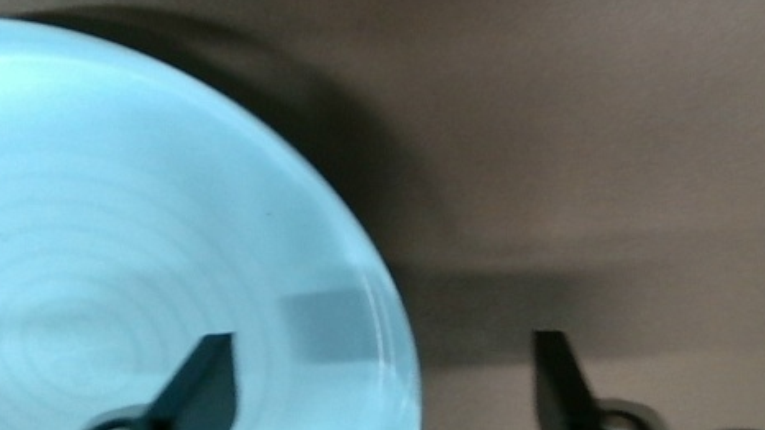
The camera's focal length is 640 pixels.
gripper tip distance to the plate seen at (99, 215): 8.0 centimeters
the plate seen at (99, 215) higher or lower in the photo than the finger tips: higher
